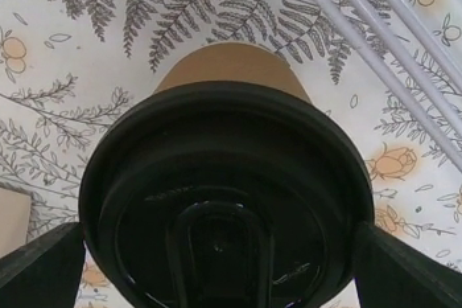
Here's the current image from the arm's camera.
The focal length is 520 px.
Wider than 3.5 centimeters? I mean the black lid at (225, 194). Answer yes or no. Yes.
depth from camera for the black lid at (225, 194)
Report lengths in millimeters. The depth is 138 millimeters.
